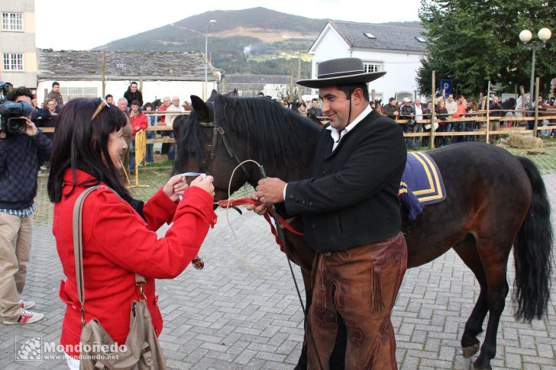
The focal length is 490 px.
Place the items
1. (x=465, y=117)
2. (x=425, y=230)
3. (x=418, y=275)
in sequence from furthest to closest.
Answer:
1. (x=465, y=117)
2. (x=418, y=275)
3. (x=425, y=230)

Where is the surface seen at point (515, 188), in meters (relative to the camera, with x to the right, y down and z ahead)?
(1.88, 0.02, 3.85)

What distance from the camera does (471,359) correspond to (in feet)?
13.2

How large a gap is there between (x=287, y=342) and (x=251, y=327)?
0.46 meters

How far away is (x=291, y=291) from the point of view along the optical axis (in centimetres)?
561

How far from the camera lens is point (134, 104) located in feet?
43.5

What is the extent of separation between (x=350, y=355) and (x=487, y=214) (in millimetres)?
1821

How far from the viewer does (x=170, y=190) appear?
8.26 feet

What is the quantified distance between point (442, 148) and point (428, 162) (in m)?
0.50

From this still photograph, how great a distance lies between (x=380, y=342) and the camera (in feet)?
8.48

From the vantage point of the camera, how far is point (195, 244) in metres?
2.04

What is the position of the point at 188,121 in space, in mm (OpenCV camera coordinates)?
(-572, -404, 3115)

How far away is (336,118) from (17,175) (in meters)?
3.45

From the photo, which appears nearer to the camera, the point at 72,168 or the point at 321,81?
the point at 72,168

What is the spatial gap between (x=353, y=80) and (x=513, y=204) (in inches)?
82.5

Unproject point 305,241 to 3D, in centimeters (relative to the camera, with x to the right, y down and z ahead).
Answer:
(17, 36, 309)

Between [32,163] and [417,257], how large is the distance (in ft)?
12.1

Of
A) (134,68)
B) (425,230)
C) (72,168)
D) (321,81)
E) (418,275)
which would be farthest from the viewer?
(134,68)

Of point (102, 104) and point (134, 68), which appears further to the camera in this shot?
point (134, 68)

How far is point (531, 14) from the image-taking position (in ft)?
92.0

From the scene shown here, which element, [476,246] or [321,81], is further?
[476,246]

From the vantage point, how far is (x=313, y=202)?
7.98 feet

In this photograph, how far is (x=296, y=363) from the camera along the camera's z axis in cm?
396
